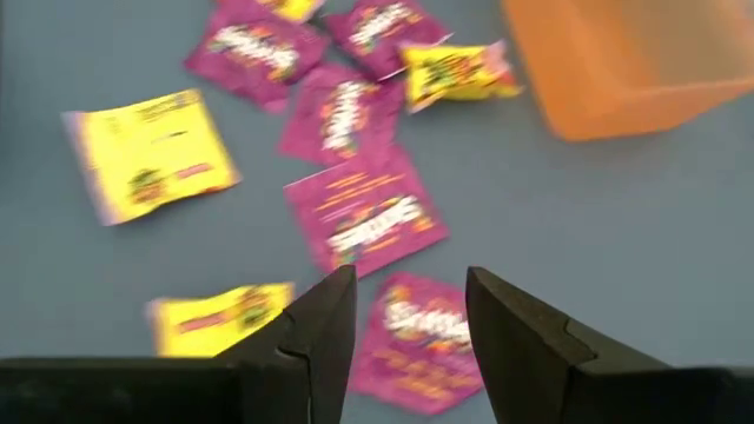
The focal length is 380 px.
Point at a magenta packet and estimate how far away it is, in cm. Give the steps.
Position in the image: (368, 217)
Opposite edges: (307, 238), (421, 188)
Apparent size = sqrt((421 - 307)^2 + (238 - 188)^2) = 124 px
Physical size: about 8.1 cm
Distance = focal length * physical size / apparent size = 380 * 8.1 / 124 = 24.8 cm
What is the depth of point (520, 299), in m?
0.083
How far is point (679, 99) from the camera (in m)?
0.235
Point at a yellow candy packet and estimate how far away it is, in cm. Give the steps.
Position in the image: (456, 72)
Opposite edges: (408, 78), (506, 62)
Apparent size = sqrt((506 - 408)^2 + (78 - 62)^2) = 99 px
Physical size: about 6.9 cm
Distance = focal length * physical size / apparent size = 380 * 6.9 / 99 = 26.5 cm
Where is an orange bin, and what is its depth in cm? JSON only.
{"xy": [637, 63], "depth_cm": 31.5}
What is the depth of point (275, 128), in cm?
26.0
